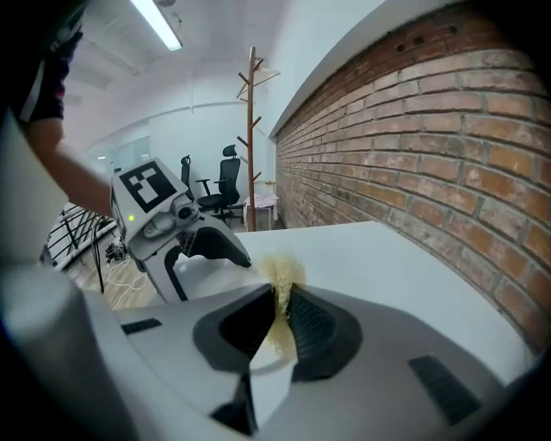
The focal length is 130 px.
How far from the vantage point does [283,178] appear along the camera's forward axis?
1.775 meters

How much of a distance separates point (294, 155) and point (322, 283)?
1294 mm

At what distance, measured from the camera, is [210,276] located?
0.618 ft

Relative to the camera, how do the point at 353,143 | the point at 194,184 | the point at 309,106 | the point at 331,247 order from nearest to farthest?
the point at 331,247 → the point at 353,143 → the point at 309,106 → the point at 194,184

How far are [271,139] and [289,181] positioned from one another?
1.242 m

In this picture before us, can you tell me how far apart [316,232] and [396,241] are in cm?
23.3

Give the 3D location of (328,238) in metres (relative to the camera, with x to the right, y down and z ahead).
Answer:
(0.120, 0.047, 0.311)

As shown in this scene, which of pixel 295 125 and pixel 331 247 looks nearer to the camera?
pixel 331 247

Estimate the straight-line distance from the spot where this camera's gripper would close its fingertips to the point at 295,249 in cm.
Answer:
16.8

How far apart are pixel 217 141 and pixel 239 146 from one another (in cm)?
44.0

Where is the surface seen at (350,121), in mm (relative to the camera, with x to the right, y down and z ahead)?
(317, -443, 456)

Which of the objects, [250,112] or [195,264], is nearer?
[195,264]

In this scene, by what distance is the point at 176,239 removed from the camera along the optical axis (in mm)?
136

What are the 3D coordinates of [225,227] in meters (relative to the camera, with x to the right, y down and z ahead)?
(-0.085, 0.013, 0.194)

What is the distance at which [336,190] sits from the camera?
64.7 cm

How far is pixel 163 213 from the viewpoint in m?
0.123

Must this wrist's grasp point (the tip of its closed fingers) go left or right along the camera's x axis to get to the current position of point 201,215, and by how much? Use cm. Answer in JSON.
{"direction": "left", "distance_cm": 11.3}

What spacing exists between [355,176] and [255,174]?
7.002 ft

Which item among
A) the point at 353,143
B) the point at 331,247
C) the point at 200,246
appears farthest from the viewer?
the point at 353,143

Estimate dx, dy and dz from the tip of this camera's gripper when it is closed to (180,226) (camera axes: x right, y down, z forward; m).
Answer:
(-0.122, -0.044, 0.036)

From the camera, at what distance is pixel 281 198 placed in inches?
80.25

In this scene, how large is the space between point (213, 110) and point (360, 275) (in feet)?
9.843

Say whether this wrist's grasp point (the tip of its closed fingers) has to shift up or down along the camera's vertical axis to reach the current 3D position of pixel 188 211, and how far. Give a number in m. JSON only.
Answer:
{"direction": "up", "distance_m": 0.063}

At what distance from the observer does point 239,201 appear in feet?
8.144

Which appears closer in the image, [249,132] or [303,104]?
[249,132]

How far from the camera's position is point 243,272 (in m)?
0.203

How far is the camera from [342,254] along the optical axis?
251 millimetres
